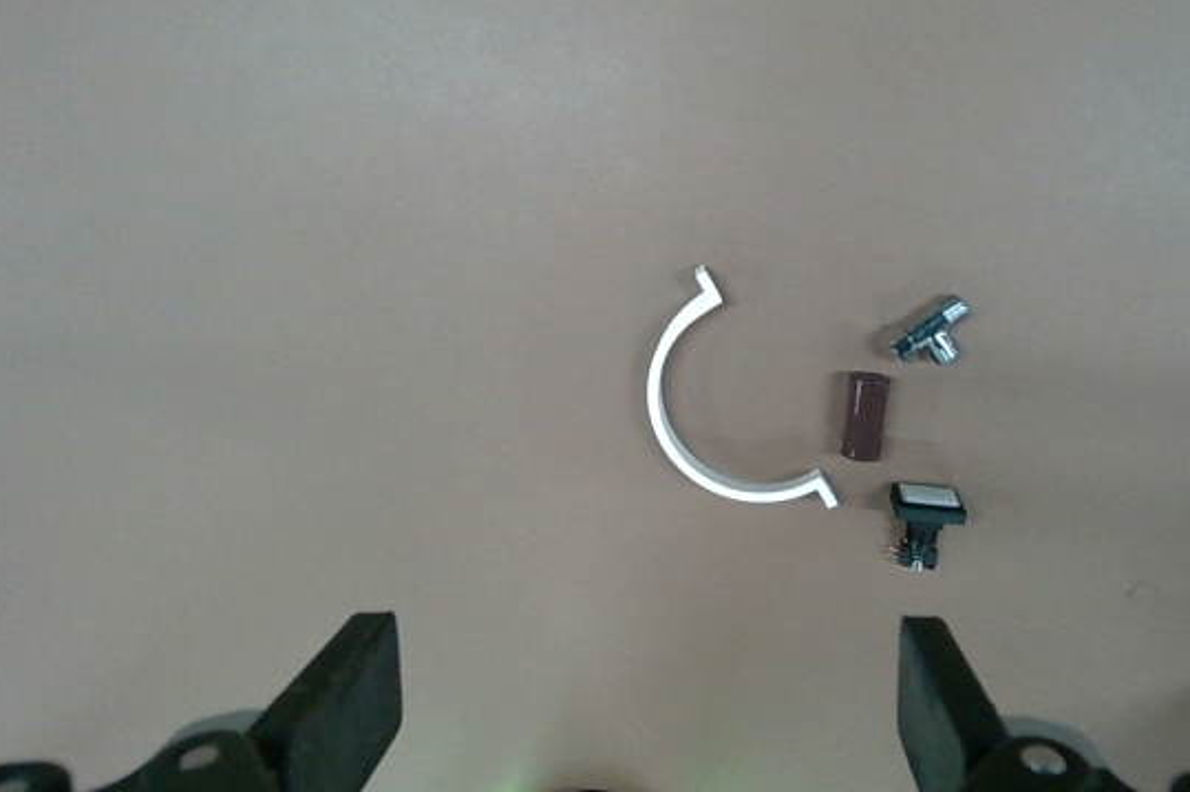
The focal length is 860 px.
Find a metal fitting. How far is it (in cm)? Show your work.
Location: (923, 338)
Opposite edges: (928, 355), (932, 302)
Size in the image = √((932 - 928)² + (355 - 302)²) = 53 px
Physical size ≈ 4.0 cm
Depth = focal length · physical size / size in the image = 860 · 4.0 / 53 = 64.9 cm
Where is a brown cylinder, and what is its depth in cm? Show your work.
Location: (864, 420)
Opposite edges: (861, 461), (870, 373)
Size in the image = √((870 - 861)² + (461 - 373)²) = 88 px
Physical size ≈ 6.4 cm
Depth = focal length · physical size / size in the image = 860 · 6.4 / 88 = 62.5 cm
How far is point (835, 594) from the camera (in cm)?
66.3
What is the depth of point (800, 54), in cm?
59.3
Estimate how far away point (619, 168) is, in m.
0.613
